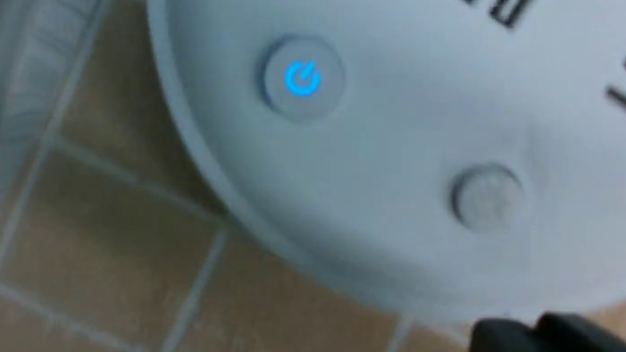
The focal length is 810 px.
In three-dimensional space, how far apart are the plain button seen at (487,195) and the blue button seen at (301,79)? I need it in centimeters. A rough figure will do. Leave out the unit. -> 4
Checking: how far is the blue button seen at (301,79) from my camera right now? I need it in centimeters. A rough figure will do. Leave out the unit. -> 15
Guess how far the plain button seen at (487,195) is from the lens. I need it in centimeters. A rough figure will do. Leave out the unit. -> 16
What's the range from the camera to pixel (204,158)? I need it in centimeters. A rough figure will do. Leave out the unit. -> 16
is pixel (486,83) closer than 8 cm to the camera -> No.
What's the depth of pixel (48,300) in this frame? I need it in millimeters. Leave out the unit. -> 189
